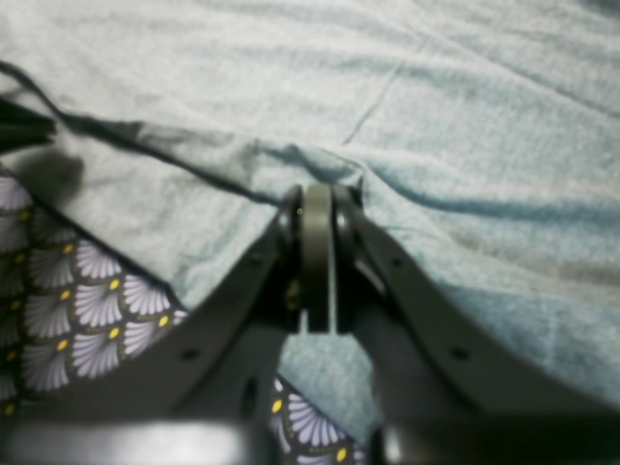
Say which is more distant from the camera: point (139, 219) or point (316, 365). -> point (139, 219)
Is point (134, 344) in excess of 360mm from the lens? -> no
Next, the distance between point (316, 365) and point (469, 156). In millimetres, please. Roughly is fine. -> about 147mm
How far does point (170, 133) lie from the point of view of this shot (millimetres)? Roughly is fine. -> about 225mm
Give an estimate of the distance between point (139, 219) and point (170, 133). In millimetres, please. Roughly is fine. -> about 57mm
